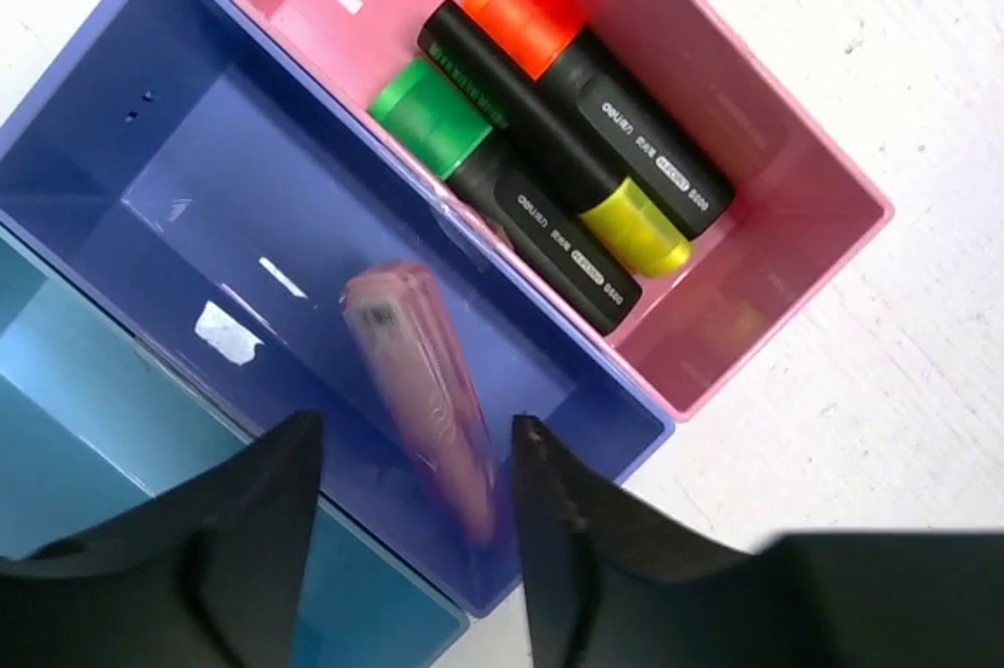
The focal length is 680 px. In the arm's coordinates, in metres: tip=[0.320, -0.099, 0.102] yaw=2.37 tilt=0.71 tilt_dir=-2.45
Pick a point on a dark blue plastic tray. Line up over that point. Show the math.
Dark blue plastic tray: at (175, 165)
Where the gripper would land: (409, 405)
Error right in the image ≈ -0.073 m
Error up in the image ≈ 0.062 m
Image right, in the arm's axes = (cos(yaw), sin(yaw)) = (cos(2.37), sin(2.37)) = (-0.717, 0.697)
Image up, in the arm's axes = (-sin(yaw), cos(yaw)) = (-0.697, -0.717)
Move = error right × image right + error up × image up = -0.073 × (-0.717, 0.697) + 0.062 × (-0.697, -0.717) = (0.009, -0.095) m
Goal = tip + move = (0.320, -0.099) + (0.009, -0.095) = (0.329, -0.194) m
Distance to move = √(0.009² + (-0.095)²) = 0.095 m
Already lined up (within 0.02 m)? 0.095 ≥ 0.02, so no
